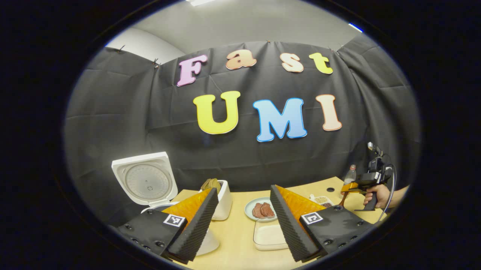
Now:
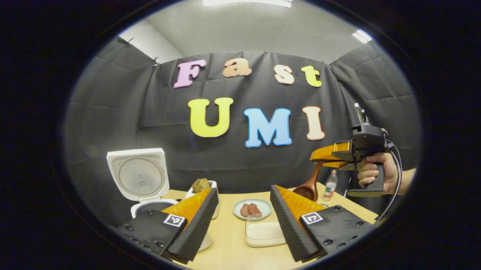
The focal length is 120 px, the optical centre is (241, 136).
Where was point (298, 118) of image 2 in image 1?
[312, 108]
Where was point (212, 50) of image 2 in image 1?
[212, 45]
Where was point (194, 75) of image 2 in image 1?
[196, 71]
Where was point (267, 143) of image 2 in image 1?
[281, 136]
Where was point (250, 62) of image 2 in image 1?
[254, 53]
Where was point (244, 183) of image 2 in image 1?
[258, 180]
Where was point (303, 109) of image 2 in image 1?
[317, 98]
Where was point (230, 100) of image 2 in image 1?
[237, 93]
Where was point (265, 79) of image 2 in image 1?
[272, 68]
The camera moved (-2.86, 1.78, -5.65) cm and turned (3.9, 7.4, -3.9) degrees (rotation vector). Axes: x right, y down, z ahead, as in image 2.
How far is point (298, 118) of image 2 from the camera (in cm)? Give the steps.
Match in image 1: (312, 108)
Lens distortion: too large to triangulate
Depth by eye ≈ 86.7 cm
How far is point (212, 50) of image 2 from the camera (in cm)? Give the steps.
Match in image 1: (212, 45)
Lens distortion: too large to triangulate
Depth by eye ≈ 199.4 cm
